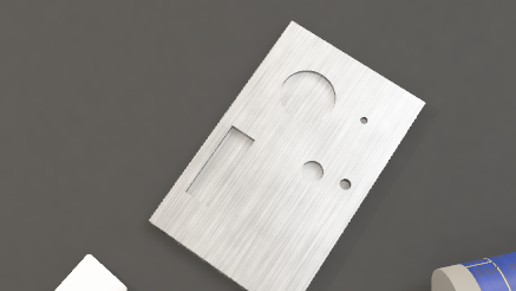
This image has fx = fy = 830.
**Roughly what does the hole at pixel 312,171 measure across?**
16mm

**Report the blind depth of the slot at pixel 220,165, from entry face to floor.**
6mm

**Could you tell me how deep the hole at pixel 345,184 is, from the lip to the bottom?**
7mm

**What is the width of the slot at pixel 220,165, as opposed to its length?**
20mm

